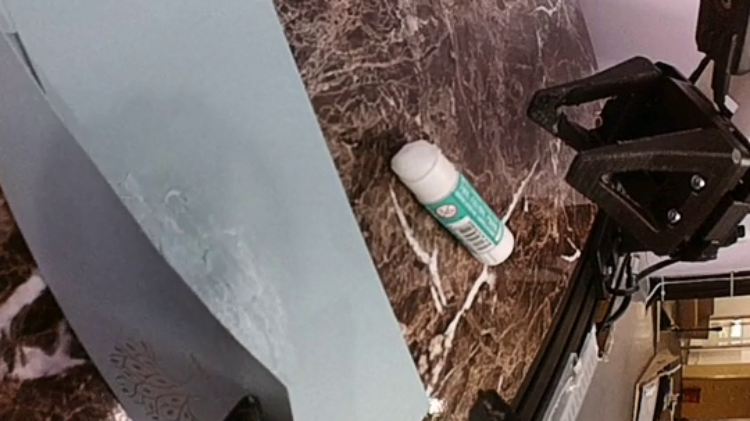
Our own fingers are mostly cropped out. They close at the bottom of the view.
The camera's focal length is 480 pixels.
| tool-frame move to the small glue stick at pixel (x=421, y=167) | right: 0.9 in, then up: 0.1 in, then forward: 4.7 in |
